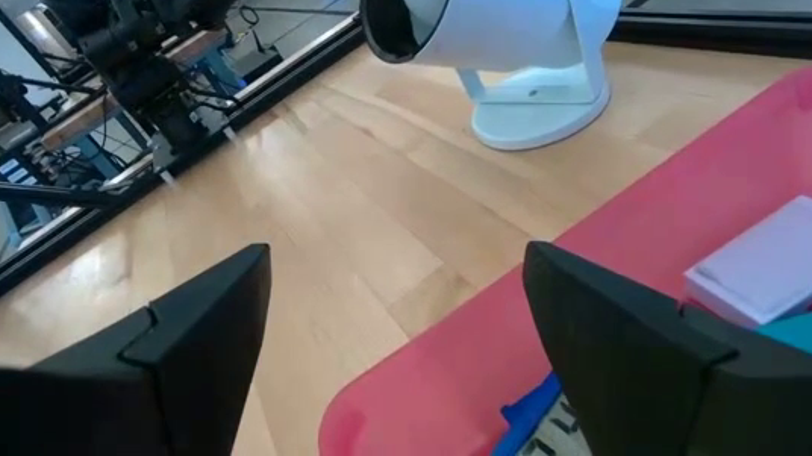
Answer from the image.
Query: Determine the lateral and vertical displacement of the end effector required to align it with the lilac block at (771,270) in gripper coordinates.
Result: right 15.2 cm and down 4.4 cm
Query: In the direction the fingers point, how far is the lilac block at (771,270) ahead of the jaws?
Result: 7.2 cm
